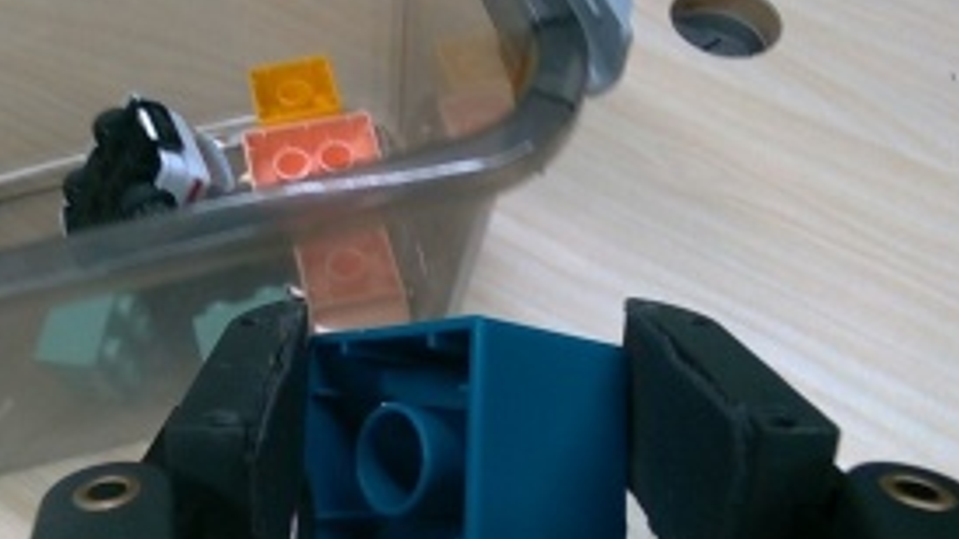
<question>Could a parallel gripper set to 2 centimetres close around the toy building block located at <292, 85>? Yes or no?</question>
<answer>No</answer>
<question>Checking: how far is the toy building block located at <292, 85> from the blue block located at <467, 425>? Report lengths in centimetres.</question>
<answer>Approx. 23.3 centimetres</answer>
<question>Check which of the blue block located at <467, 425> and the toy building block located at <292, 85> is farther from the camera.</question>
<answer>The toy building block</answer>
